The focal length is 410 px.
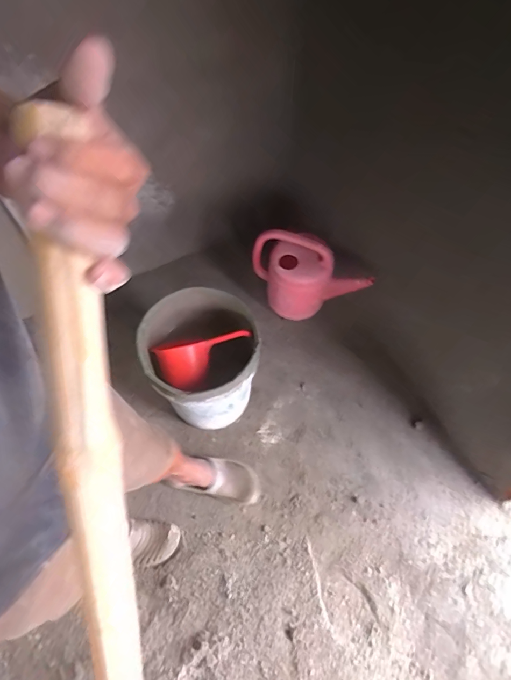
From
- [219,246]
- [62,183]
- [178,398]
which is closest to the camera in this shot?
[62,183]

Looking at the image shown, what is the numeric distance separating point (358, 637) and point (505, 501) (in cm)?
56.1

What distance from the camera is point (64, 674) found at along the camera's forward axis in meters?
0.908

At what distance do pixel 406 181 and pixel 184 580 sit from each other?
41.82 inches

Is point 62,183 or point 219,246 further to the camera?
point 219,246

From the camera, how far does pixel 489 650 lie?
1.044m

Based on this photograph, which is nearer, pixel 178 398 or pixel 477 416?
pixel 178 398

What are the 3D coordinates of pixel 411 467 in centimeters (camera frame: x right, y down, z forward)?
(48.2, 39.4, 126.9)

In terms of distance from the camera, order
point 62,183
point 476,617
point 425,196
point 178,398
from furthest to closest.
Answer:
point 476,617, point 178,398, point 425,196, point 62,183

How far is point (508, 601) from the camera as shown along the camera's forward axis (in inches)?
43.29

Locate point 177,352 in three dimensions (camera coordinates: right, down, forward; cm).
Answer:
(-20.1, 3.3, 106.1)

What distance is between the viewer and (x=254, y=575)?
1075 millimetres

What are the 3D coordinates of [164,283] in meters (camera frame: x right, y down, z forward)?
(-0.327, -0.203, 1.479)

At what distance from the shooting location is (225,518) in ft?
3.860

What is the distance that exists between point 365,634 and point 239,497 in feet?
1.487

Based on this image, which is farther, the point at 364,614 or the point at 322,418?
the point at 322,418

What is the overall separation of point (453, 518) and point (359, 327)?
0.619 meters

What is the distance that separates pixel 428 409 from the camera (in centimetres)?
125.5

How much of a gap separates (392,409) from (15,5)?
4.386 feet

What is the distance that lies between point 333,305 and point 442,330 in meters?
0.378

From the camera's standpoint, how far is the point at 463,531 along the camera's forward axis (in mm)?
1172

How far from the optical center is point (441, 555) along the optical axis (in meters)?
1.140

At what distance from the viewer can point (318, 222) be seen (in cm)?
125.6
